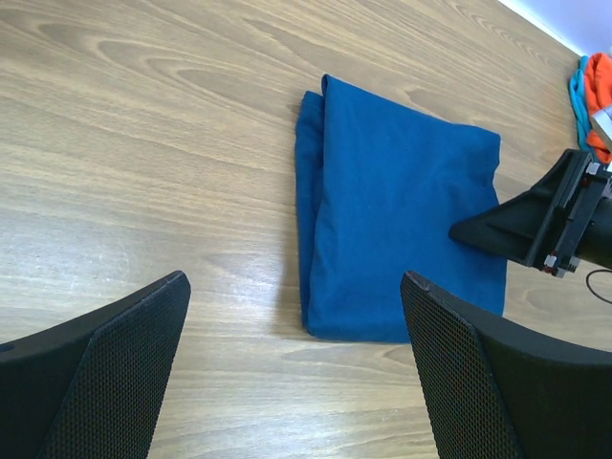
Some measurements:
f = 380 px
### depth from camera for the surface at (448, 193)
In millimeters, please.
I'd say 374 millimeters.

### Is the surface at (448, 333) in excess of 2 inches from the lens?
yes

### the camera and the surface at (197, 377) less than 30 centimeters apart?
yes

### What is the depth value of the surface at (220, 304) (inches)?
About 11 inches from the camera.

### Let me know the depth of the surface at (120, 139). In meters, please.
0.26 meters from the camera.

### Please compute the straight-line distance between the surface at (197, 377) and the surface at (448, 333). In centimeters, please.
The distance is about 21 centimeters.

